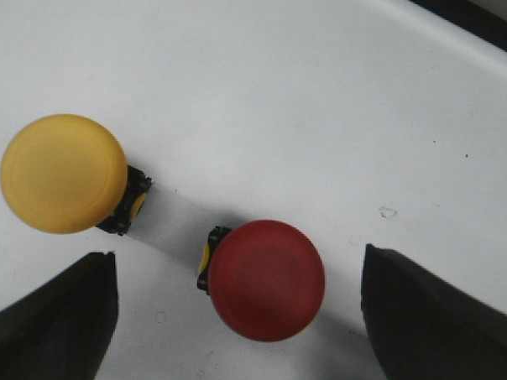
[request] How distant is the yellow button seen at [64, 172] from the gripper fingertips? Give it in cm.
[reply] 6.7
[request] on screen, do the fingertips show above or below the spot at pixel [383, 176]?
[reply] below
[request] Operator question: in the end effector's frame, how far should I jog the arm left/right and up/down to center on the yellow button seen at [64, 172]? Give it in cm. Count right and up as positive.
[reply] [-5.4, 2.9]
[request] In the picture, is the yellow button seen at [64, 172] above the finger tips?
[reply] yes
